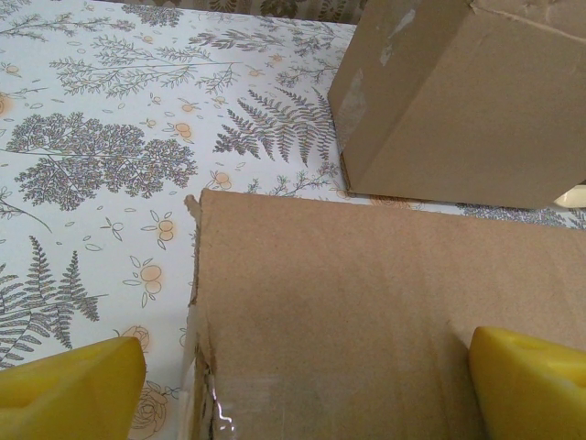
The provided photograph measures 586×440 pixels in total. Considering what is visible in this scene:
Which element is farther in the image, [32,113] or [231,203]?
[32,113]

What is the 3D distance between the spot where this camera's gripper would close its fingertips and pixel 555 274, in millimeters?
87

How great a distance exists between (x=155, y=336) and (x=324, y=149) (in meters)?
0.219

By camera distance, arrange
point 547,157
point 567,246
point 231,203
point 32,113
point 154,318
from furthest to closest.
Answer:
point 547,157, point 32,113, point 154,318, point 567,246, point 231,203

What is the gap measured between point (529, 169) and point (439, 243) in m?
0.268

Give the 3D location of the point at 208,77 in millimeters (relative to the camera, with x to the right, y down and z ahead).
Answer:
(-86, -140, 347)

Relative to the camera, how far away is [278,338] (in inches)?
3.06

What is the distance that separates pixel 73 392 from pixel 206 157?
0.811 feet

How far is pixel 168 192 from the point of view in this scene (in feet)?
0.891

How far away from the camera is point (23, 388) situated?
2.86 inches

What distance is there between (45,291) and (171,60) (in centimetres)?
24.0

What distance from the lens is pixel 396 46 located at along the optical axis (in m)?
0.251

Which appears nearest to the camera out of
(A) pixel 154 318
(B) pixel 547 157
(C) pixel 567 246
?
(C) pixel 567 246

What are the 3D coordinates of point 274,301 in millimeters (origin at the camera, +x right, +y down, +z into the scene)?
(-5, 18, 81)

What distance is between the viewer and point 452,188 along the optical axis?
1.062ft

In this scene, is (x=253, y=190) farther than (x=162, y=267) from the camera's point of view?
Yes

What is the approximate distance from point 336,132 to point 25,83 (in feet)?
0.878

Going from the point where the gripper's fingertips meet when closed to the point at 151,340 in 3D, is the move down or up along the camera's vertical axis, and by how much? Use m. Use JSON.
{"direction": "down", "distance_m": 0.039}

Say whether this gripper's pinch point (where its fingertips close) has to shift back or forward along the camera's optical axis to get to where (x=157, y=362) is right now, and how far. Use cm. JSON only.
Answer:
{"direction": "forward", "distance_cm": 11.9}

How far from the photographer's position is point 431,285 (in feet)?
0.319

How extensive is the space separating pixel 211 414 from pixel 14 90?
32.5 cm

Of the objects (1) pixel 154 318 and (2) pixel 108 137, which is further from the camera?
(2) pixel 108 137

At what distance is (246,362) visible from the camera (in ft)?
0.241

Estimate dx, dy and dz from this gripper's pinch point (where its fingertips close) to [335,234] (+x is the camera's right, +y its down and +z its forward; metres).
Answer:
(0.009, -0.031, 0.002)

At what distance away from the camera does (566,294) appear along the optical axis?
0.112 meters

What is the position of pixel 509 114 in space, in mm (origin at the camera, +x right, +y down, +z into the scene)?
(151, -75, 250)

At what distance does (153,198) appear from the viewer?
10.45 inches
